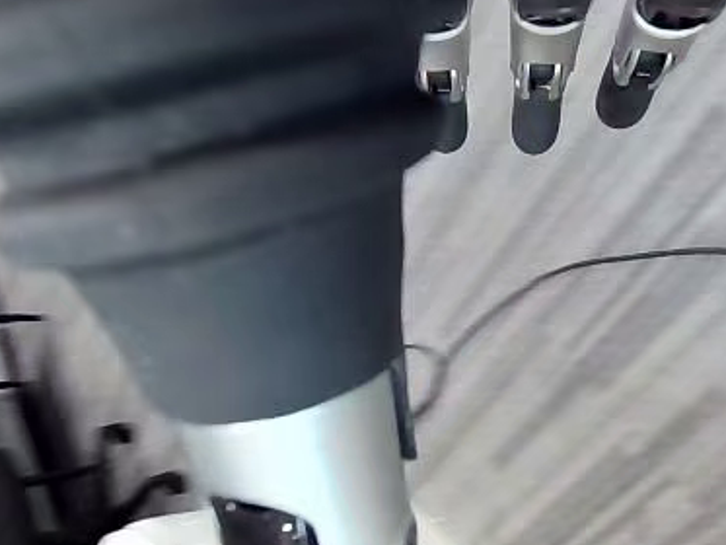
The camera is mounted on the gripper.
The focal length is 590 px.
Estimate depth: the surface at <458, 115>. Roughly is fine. Roughly 15 centimetres.
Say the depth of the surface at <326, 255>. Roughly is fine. Looks like 6 centimetres.
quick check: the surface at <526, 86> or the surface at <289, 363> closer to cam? Should be the surface at <289, 363>.
